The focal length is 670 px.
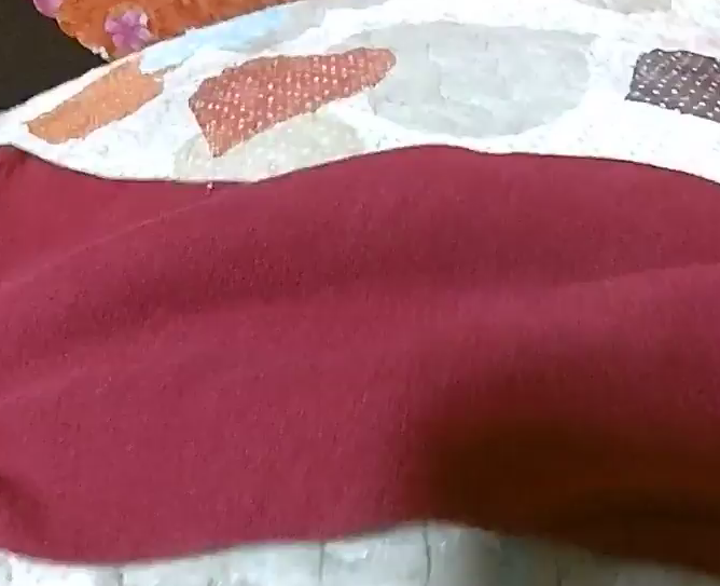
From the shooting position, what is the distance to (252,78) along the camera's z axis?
301 millimetres

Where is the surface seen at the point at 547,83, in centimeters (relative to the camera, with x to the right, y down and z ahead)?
(6.8, -8.5, 24.6)

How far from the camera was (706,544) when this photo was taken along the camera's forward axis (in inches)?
4.47

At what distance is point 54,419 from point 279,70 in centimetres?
20.2

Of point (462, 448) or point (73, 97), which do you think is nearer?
point (462, 448)

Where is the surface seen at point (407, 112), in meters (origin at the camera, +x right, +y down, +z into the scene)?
(0.015, -0.068, 0.245)

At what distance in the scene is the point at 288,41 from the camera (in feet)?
1.072

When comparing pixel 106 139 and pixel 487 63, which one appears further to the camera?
pixel 106 139

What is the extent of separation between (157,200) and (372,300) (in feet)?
0.394

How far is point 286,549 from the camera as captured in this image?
0.461 feet

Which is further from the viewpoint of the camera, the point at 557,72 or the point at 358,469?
the point at 557,72

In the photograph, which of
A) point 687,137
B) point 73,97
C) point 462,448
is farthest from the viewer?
point 73,97

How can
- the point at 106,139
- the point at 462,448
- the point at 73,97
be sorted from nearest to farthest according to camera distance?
the point at 462,448
the point at 106,139
the point at 73,97

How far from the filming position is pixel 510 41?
279 millimetres

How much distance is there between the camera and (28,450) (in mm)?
151

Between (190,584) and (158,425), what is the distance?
37 millimetres

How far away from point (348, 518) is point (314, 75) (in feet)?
0.695

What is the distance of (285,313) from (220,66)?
0.749 ft

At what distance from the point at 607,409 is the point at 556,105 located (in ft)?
0.491

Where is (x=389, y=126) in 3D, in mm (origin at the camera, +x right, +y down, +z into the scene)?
(8, -61, 241)

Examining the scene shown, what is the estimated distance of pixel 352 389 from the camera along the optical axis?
135 millimetres

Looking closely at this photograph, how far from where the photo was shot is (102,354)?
0.152 meters

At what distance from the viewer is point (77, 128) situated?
32.7 cm
